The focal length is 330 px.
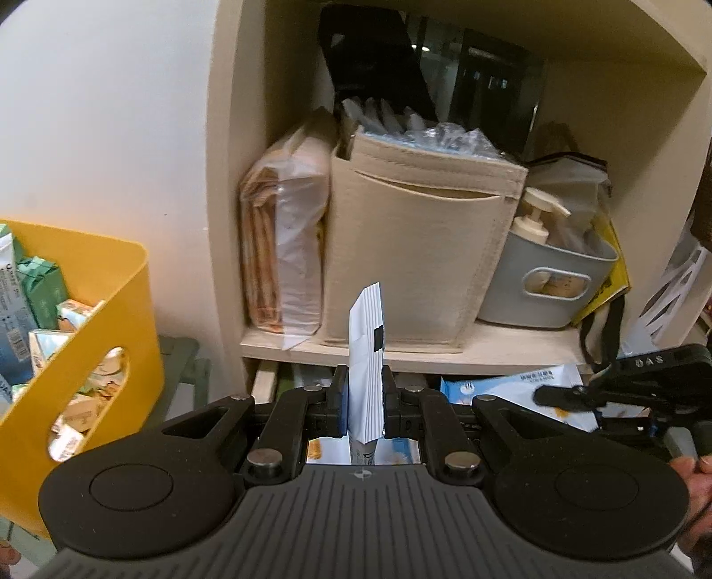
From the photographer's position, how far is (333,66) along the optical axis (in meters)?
0.56

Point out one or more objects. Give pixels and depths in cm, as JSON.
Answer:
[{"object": "white tube", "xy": [367, 339], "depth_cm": 12.5}, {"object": "grey basket", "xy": [547, 285], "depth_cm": 29.5}, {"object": "beige felt box", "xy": [414, 250], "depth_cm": 22.4}, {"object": "open drawer", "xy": [263, 382], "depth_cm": 28.5}, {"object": "pump bottle", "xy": [531, 218], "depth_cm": 29.4}]

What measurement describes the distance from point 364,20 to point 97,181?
1.768 ft

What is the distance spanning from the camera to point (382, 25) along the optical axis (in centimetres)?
47.2

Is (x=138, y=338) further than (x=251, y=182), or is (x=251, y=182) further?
(x=251, y=182)

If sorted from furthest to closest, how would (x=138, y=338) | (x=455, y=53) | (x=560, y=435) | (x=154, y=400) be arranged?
(x=455, y=53), (x=154, y=400), (x=138, y=338), (x=560, y=435)

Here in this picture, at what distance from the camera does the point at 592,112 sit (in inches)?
12.48

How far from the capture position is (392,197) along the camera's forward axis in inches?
7.72

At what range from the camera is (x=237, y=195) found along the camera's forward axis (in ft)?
0.70

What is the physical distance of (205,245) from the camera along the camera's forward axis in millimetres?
221

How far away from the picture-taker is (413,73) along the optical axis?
536mm

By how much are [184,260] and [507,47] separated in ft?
1.97

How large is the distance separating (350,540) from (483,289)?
0.786 ft

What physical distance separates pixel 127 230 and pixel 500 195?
281 millimetres

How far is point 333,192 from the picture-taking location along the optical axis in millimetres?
218

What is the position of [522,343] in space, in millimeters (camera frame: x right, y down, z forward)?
(165, 54, 317)

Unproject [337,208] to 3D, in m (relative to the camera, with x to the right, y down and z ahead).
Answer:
(-0.017, -0.055, 0.214)

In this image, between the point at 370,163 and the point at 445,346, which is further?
the point at 445,346
